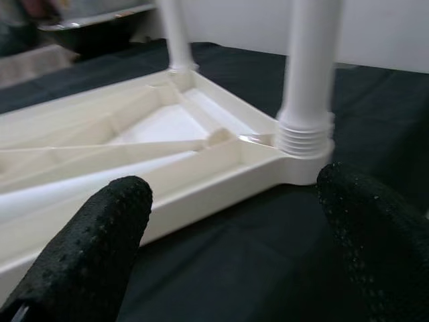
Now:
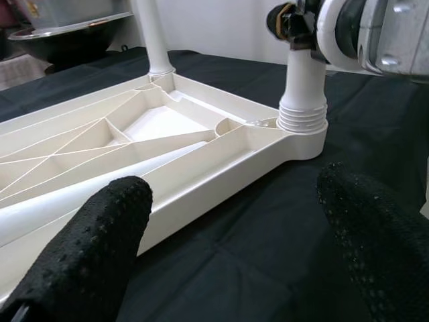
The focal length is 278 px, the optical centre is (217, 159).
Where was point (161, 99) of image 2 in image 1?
[176, 95]
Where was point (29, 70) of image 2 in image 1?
[56, 59]
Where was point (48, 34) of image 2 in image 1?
[75, 25]
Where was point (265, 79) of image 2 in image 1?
[283, 77]
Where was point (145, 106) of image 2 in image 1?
[160, 101]
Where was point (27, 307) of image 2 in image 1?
on the gripper
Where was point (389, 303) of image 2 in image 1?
on the gripper
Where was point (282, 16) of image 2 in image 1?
moved
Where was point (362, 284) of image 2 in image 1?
on the gripper
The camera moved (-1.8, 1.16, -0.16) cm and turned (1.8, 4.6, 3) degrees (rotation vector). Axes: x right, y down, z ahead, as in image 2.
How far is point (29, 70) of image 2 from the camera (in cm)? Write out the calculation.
In image 1: (56, 59)
Lens distortion: small
Without the rotation = (56, 59) rotated by (-1.8, -4.6, -3) degrees = (21, 73)
Shift in x = 21 - 29 = -8 px, too small to triangulate
Depth by eye ~ 86.6 cm
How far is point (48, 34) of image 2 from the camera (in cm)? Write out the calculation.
In image 1: (75, 25)
Lens distortion: small
Without the rotation = (75, 25) rotated by (-1.8, -4.6, -3) degrees = (41, 38)
Shift in x = 41 - 48 = -7 px, too small to triangulate
Depth by eye ~ 75.0 cm
